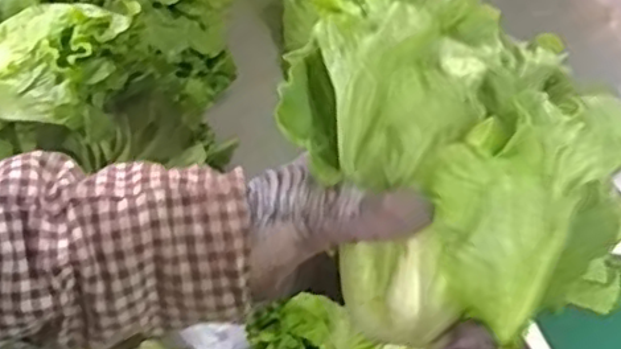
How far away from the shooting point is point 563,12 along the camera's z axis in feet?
2.734

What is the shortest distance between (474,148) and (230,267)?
0.125m

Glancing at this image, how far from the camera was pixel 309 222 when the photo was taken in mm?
381

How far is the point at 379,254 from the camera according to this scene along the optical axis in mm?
396

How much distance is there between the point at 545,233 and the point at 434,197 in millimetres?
48

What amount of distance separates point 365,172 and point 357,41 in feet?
0.213

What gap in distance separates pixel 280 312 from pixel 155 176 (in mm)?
565

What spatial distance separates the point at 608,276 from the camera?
16.95 inches

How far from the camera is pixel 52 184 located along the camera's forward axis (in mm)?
383

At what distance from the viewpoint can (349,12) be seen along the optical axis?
396 millimetres

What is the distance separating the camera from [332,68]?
1.307 ft

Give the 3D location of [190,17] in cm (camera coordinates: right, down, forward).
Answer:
(-10.3, -13.4, 65.1)

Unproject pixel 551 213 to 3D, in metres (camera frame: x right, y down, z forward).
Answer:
(0.102, 0.016, 0.359)

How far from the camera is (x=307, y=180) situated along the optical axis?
397 mm

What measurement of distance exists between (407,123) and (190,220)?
0.118 metres

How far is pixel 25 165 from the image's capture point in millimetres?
375

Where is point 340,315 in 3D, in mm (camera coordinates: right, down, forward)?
(30, 164, 936)
